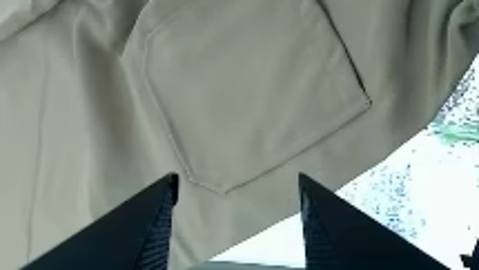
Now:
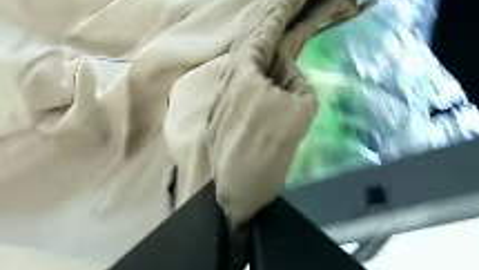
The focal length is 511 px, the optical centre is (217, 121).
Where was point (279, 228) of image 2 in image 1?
on the gripper
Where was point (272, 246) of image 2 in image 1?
on the gripper
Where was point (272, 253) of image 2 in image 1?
on the gripper
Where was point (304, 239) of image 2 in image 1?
on the gripper
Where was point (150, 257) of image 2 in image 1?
on the gripper
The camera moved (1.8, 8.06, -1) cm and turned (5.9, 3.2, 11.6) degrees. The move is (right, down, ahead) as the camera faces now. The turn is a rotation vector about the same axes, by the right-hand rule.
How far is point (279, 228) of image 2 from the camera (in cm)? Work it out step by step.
Match in image 1: it moves with the camera, so can't triangulate
Depth by eye ≈ 12.4 cm
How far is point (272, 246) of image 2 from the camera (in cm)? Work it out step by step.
Match in image 1: it moves with the camera, so can't triangulate
Depth by eye ≈ 11.6 cm
